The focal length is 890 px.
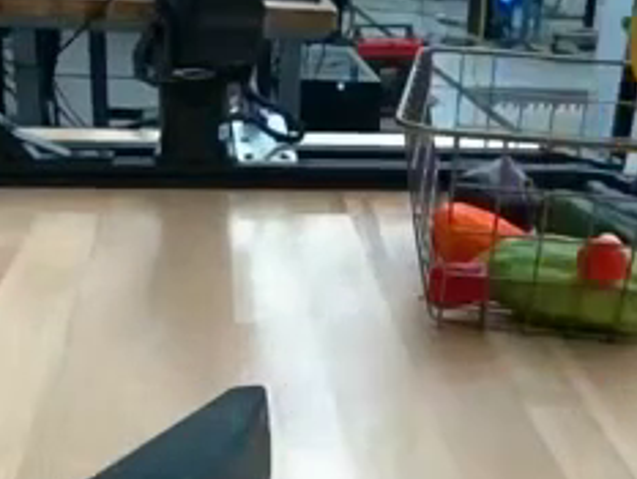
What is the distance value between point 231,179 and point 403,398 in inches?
14.73

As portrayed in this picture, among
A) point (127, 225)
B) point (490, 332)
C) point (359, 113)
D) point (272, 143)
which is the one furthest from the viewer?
point (359, 113)

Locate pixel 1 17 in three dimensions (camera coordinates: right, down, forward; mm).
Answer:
(-720, -502, 2110)

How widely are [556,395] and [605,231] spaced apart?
5.86 inches

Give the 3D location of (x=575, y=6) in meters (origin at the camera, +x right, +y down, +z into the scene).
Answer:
(1.395, -1.252, 4.805)

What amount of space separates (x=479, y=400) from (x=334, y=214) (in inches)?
11.92

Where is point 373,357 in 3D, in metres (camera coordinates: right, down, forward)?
(0.031, 0.066, 0.491)

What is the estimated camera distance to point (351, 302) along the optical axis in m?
0.559

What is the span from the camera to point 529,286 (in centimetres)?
51.3

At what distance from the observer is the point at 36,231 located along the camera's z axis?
66.6cm

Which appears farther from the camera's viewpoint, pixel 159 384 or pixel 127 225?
pixel 127 225

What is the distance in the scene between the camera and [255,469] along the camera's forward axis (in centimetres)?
9.7

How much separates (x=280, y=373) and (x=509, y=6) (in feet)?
15.365

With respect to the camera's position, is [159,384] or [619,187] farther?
[619,187]

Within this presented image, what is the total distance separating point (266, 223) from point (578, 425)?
13.19 inches

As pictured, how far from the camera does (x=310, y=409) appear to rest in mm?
438

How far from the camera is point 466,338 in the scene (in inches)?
20.30

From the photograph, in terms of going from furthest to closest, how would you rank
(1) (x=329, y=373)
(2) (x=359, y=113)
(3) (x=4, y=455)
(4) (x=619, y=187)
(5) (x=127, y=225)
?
(2) (x=359, y=113)
(4) (x=619, y=187)
(5) (x=127, y=225)
(1) (x=329, y=373)
(3) (x=4, y=455)

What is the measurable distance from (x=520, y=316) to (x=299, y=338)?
136 millimetres

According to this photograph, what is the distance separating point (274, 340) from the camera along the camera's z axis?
19.93 inches

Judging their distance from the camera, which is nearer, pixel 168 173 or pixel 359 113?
pixel 168 173

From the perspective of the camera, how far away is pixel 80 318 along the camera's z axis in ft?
1.729

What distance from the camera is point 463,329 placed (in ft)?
1.731
